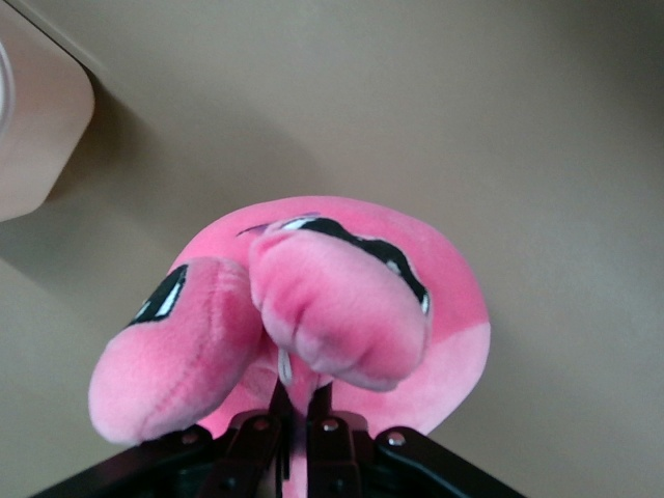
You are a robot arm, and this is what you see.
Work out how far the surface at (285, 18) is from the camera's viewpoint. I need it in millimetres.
around 385 mm

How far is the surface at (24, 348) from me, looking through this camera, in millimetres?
around 519 mm

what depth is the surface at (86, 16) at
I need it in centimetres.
around 40.2 cm

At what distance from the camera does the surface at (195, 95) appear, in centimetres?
around 41.3 cm

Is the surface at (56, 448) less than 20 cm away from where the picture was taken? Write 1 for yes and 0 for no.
0

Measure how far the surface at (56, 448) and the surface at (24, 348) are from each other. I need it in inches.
around 6.2 in

